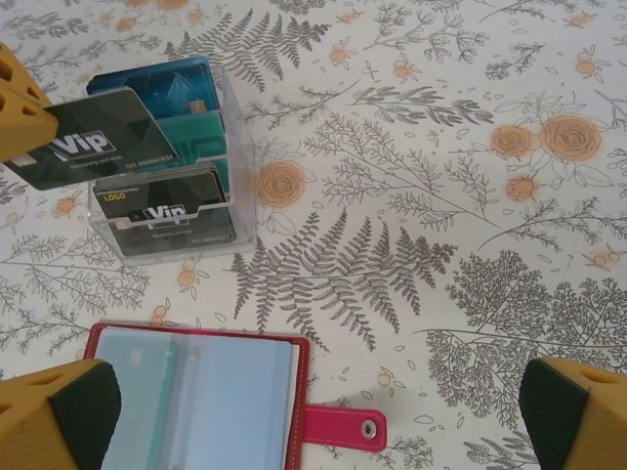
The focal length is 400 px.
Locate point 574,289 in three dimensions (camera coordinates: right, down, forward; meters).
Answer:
(0.166, 0.034, 0.253)

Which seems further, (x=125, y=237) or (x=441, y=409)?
(x=125, y=237)

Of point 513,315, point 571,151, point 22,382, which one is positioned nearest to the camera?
point 22,382

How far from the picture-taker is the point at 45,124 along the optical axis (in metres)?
0.186

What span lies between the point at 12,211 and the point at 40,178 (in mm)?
158

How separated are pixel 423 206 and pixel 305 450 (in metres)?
0.178

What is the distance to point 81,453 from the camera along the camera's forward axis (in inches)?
3.23

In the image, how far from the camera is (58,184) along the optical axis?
0.233m

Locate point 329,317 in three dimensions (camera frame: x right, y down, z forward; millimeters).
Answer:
(11, 56, 271)

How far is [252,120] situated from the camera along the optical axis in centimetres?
33.8

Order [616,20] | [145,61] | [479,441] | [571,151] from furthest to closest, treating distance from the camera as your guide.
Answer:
[145,61] > [616,20] > [571,151] > [479,441]

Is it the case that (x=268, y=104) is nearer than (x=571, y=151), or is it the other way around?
(x=571, y=151)

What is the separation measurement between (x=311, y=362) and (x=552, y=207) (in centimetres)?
19.4

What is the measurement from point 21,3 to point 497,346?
1.886 ft

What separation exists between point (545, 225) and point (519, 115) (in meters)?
0.090

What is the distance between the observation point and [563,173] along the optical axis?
0.919 feet

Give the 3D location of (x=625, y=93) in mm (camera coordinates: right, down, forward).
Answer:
(231, -105, 294)

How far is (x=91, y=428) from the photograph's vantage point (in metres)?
0.085

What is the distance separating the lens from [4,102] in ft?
0.566

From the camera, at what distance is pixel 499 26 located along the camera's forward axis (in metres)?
0.332

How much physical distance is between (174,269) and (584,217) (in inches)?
11.42

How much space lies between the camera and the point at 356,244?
0.286 meters

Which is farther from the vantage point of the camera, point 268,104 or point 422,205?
point 268,104
